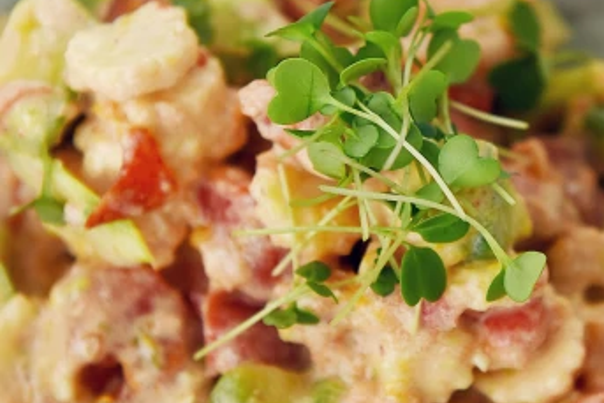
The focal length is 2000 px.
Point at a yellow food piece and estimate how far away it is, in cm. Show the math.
Pixel: (132, 53)
Endpoints: (66, 73), (196, 36)
Apparent span = sqrt((196 - 66)^2 + (73 - 36)^2) = 135 px
True span ≈ 1.6 cm
Distance = focal length * true span / apparent span = 2000 * 1.6 / 135 = 23.7 cm
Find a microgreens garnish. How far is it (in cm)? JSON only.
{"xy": [391, 150], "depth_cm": 23.1}
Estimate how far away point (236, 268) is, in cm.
24.0
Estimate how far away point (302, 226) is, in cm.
23.3
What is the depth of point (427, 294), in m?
0.23
